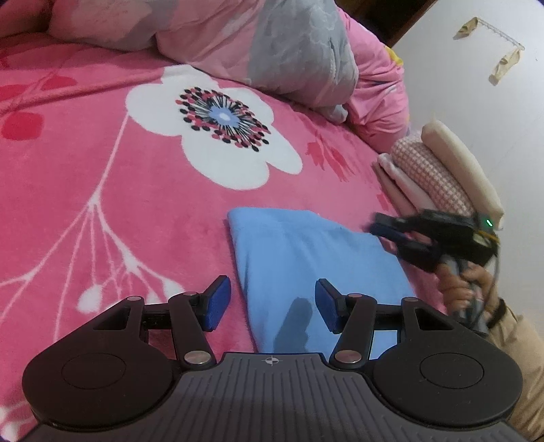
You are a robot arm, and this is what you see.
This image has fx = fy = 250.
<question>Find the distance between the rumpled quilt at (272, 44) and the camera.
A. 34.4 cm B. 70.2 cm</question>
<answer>A.</answer>
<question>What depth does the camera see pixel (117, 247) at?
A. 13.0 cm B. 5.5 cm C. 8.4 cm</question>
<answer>A.</answer>
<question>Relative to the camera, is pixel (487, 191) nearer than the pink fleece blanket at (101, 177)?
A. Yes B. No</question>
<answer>B.</answer>
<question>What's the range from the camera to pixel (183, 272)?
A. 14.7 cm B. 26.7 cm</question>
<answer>A.</answer>
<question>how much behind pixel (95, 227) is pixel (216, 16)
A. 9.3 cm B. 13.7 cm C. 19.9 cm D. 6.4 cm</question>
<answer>B.</answer>
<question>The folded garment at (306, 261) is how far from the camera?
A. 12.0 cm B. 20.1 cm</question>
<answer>B.</answer>
